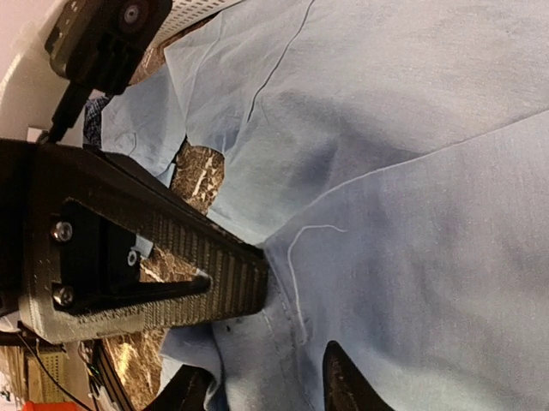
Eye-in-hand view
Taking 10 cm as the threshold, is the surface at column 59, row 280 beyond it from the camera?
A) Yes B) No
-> B
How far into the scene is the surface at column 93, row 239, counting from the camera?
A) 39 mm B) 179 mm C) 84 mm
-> C
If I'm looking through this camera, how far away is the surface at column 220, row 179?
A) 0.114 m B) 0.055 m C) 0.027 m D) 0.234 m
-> D
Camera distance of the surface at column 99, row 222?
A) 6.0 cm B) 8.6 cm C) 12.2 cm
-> B
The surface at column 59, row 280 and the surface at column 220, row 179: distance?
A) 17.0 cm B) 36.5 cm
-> A
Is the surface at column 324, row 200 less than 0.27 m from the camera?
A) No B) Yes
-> B
